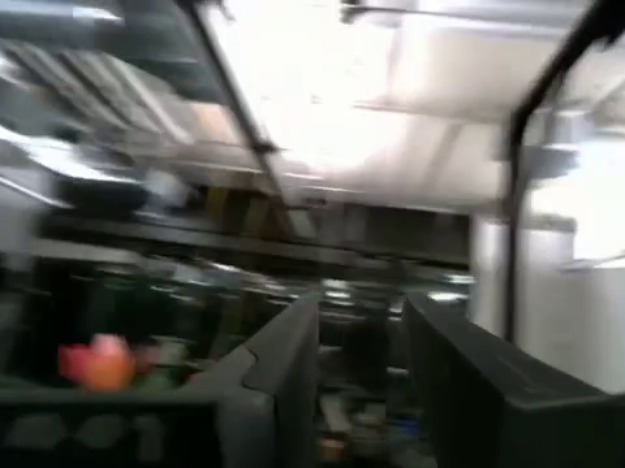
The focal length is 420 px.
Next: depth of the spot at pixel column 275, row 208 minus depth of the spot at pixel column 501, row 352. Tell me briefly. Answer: By about 3.92m.
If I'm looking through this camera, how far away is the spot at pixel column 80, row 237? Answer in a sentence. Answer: The camera is 4.05m from the spot at pixel column 80, row 237.
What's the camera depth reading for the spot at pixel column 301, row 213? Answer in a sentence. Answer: I'd estimate 3.98m.
